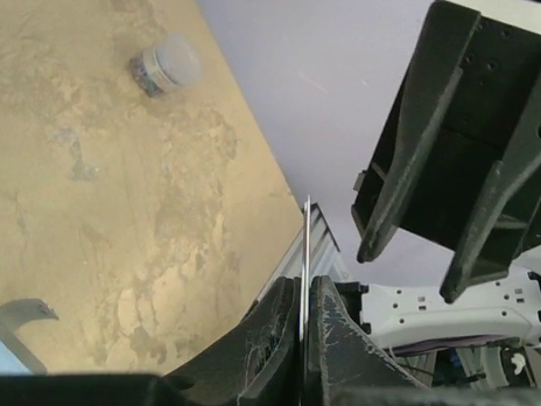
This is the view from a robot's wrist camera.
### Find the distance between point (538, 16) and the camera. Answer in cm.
21.1cm.

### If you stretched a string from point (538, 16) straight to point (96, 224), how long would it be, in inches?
16.1in.

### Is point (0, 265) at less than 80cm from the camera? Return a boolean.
True

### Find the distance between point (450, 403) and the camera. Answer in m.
0.031m.

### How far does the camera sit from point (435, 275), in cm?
84.4cm.

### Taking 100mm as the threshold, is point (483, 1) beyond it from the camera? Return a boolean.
True

